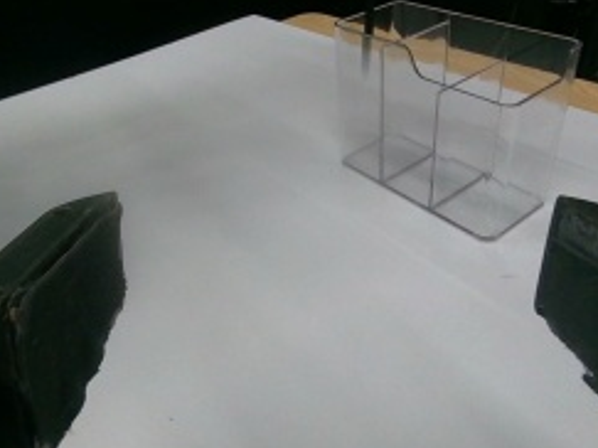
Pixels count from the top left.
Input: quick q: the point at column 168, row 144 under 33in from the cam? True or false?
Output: true
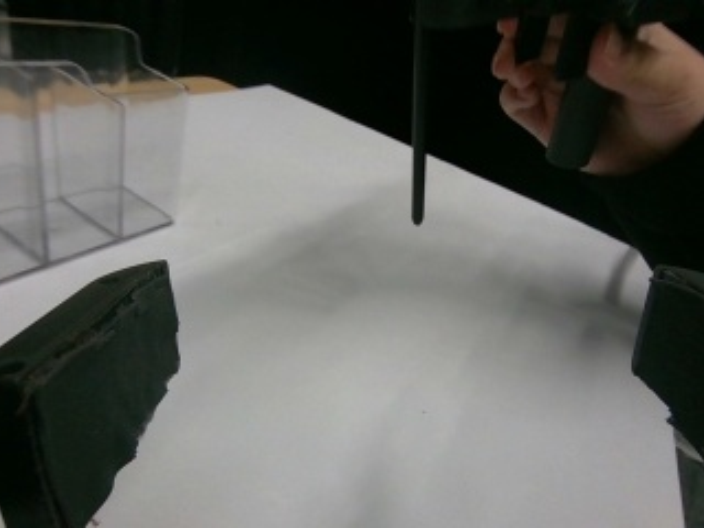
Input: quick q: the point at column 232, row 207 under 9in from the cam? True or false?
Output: false
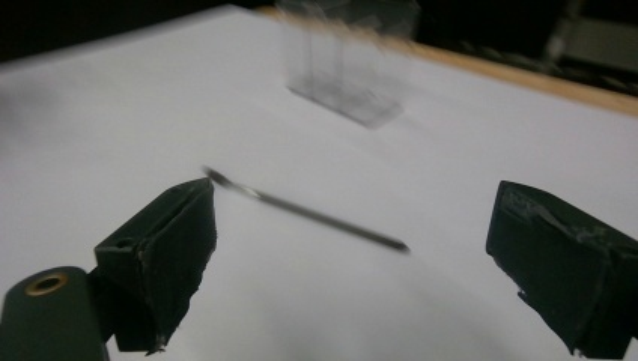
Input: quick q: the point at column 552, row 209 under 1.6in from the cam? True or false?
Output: false
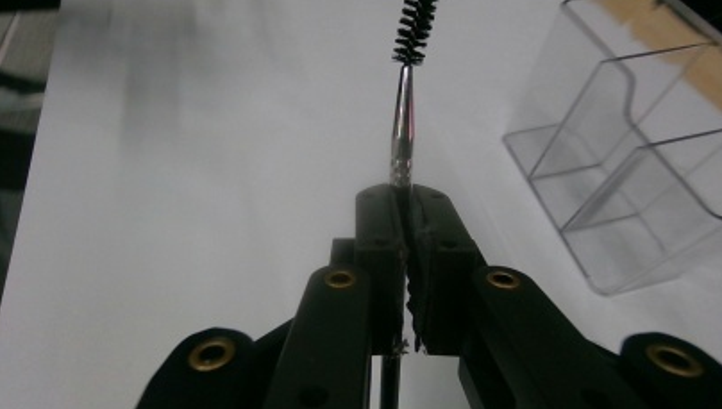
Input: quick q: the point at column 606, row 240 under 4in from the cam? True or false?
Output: false
